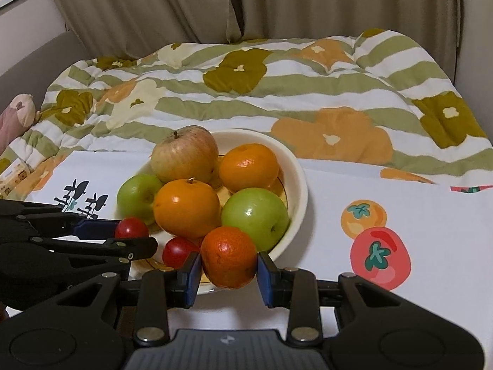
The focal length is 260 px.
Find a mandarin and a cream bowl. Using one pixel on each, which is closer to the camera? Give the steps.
Mandarin: at (228, 256), depth ≈ 12.8 cm
Cream bowl: at (300, 190), depth ≈ 22.9 cm
Compare the depths: 12.8 < 22.9
Closer: mandarin
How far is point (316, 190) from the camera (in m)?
0.263
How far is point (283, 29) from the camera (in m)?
1.034
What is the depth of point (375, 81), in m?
0.591
